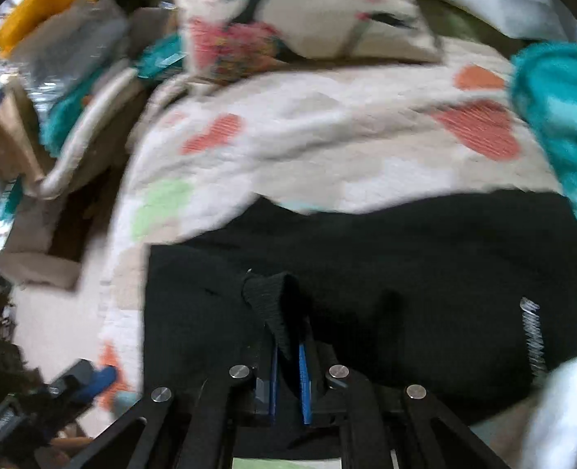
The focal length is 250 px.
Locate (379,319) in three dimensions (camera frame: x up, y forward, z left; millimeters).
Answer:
(-51, 139, -56)

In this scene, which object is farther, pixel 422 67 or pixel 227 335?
pixel 422 67

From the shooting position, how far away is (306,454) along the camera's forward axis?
118mm

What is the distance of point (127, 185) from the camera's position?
350mm

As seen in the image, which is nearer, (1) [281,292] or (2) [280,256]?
(1) [281,292]

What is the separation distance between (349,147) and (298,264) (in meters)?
0.133

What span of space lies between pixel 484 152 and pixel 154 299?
338 millimetres

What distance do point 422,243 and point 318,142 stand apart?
0.143 meters

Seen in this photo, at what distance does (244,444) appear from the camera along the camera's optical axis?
0.436 ft

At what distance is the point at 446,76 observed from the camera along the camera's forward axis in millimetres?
227

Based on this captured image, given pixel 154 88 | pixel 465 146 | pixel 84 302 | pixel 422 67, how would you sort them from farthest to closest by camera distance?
pixel 84 302
pixel 154 88
pixel 422 67
pixel 465 146

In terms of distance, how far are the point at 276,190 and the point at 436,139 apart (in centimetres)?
16.8

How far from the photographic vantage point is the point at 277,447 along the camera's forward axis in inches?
4.90

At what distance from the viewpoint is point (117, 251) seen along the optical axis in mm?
284

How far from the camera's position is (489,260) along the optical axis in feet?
0.432

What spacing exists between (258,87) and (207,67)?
0.096 metres

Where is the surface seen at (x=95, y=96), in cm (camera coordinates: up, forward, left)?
(37.1, 42.9, 48.6)

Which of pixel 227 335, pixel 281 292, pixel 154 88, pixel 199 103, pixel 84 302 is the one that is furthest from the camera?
pixel 84 302

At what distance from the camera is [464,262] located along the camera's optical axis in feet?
0.452

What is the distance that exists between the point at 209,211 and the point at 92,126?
16.24 inches

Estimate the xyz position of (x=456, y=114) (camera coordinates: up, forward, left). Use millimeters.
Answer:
(129, 198, -175)

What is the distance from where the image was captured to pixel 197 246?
0.213 metres

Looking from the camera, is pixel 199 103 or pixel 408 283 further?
pixel 199 103
